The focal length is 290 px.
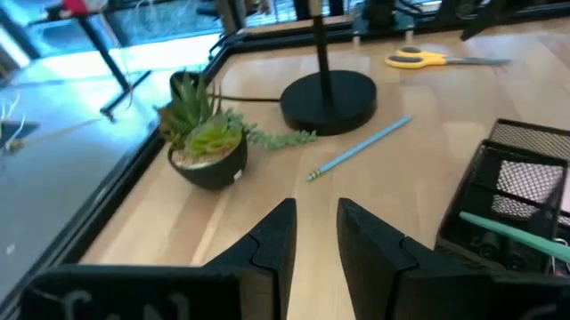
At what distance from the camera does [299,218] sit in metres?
0.327

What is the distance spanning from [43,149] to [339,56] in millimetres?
2716

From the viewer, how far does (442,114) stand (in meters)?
0.409

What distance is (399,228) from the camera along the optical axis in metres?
0.294

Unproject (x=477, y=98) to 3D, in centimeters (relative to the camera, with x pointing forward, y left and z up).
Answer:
(41.9, -27.9, 9.5)

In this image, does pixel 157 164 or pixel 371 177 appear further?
pixel 157 164

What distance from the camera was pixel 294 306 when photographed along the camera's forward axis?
25.8cm

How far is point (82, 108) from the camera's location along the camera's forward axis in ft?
9.041

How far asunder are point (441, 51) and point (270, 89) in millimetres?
328

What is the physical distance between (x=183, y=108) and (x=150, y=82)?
289.7 cm

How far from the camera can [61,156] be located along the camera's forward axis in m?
2.185

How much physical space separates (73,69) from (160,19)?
4.460ft

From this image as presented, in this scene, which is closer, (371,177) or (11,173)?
(371,177)

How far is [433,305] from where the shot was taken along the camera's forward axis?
1.80 inches

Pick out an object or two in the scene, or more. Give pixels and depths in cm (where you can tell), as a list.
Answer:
- potted plant (203, 140): 33.8 cm
- green pencil (513, 233)

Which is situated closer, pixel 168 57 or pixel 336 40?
pixel 336 40

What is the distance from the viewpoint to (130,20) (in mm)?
3336

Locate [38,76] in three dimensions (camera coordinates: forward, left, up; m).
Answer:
(3.654, 3.189, 1.101)
